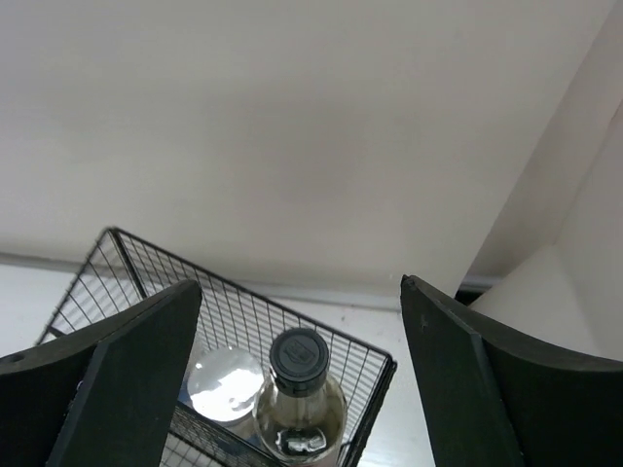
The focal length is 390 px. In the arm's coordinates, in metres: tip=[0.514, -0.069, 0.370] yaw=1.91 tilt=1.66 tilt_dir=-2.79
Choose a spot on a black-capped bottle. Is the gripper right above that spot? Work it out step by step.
Black-capped bottle: at (300, 389)
Where the gripper would land: (296, 368)
Offset right in the picture ≈ 0.003 m
Offset up in the picture ≈ -0.007 m
Picture right, in the arm's axes = (cos(yaw), sin(yaw)) = (cos(1.91), sin(1.91)) = (-0.333, 0.943)
Picture up, in the arm's axes = (-sin(yaw), cos(yaw)) = (-0.943, -0.333)
Move = offset right × picture right + offset up × picture up = 0.003 × (-0.333, 0.943) + (-0.007) × (-0.943, -0.333) = (0.006, 0.005) m
New position = tip + move = (0.514, -0.069) + (0.006, 0.005) = (0.520, -0.064) m
Length of the move = √(0.006² + 0.005²) = 0.008 m
Lined up (within 0.02 m)? 0.008 < 0.02, so yes
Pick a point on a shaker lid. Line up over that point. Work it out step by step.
Shaker lid: at (224, 384)
Where the gripper would land: (296, 368)
Offset right in the picture ≈ -0.051 m
Offset up in the picture ≈ 0.032 m, ignoring height (the point only appears below the landing spot because of the viewpoint)
Picture right, in the arm's axes = (cos(yaw), sin(yaw)) = (cos(1.91), sin(1.91)) = (-0.333, 0.943)
Picture up, in the arm's axes = (-sin(yaw), cos(yaw)) = (-0.943, -0.333)
Move = offset right × picture right + offset up × picture up = -0.051 × (-0.333, 0.943) + 0.032 × (-0.943, -0.333) = (-0.013, -0.059) m
New position = tip + move = (0.514, -0.069) + (-0.013, -0.059) = (0.501, -0.128) m
Length of the move = √((-0.013)² + (-0.059)²) = 0.060 m
Lined up to begin with (within 0.02 m)? 0.060 ≥ 0.02, so no
